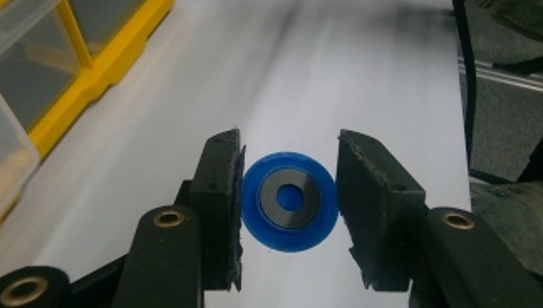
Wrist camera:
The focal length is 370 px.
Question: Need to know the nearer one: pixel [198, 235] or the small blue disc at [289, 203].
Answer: pixel [198, 235]

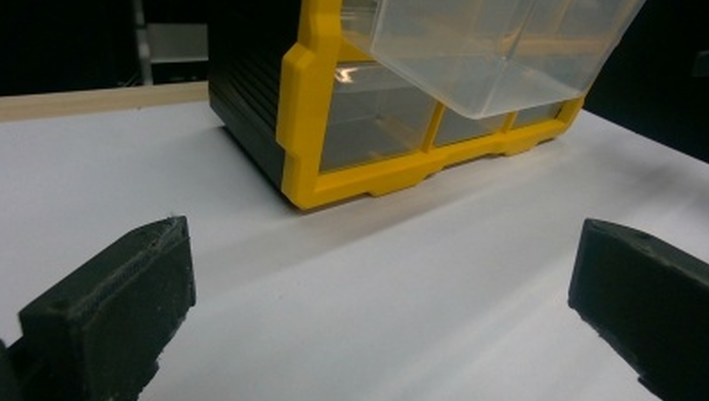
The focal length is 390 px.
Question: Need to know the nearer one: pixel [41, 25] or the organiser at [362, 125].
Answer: the organiser at [362, 125]

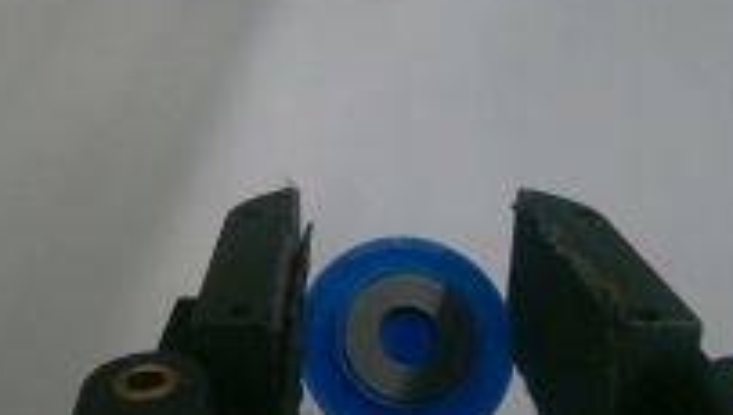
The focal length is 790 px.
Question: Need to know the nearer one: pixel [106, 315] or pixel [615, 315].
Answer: pixel [615, 315]

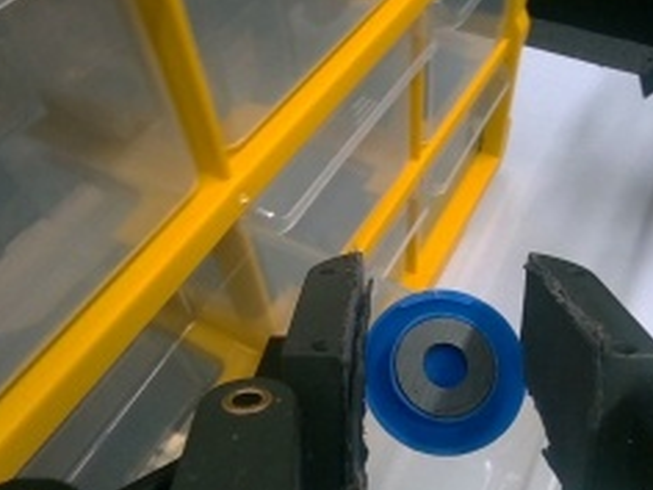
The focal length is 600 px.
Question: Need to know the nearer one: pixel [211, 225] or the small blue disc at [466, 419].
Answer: the small blue disc at [466, 419]

